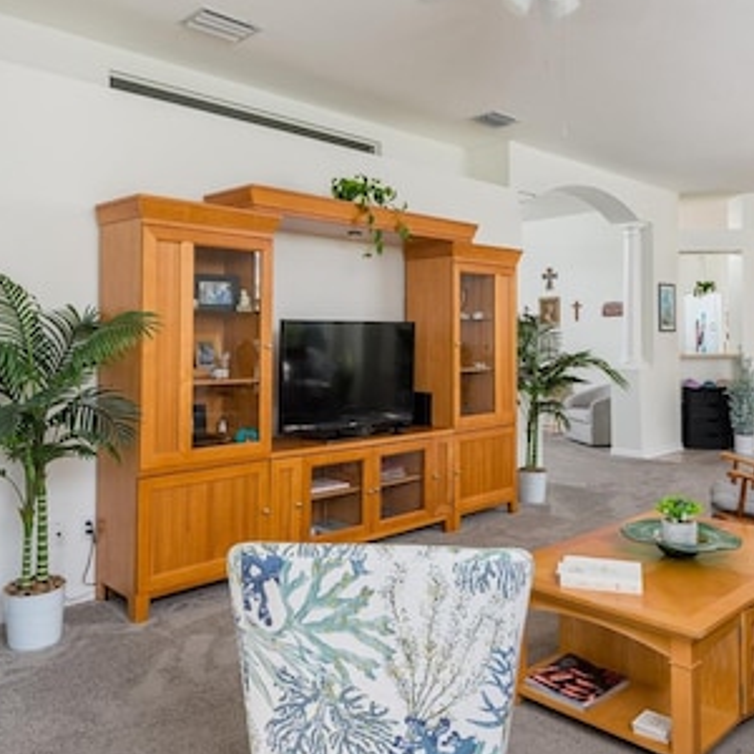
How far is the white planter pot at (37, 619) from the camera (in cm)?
293.0
